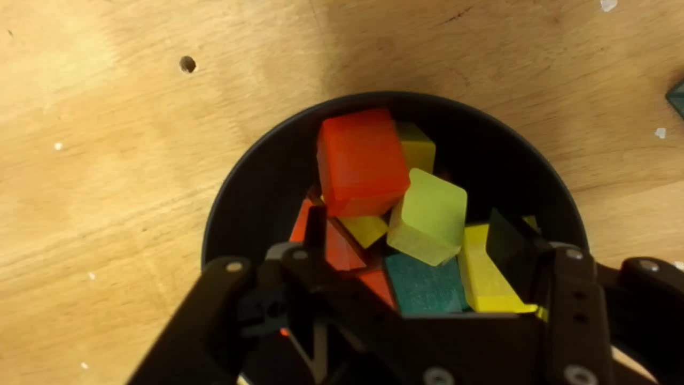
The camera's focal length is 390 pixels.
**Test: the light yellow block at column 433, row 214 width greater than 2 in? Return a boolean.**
False

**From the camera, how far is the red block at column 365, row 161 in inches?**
6.7 in

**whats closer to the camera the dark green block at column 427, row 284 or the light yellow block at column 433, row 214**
The light yellow block

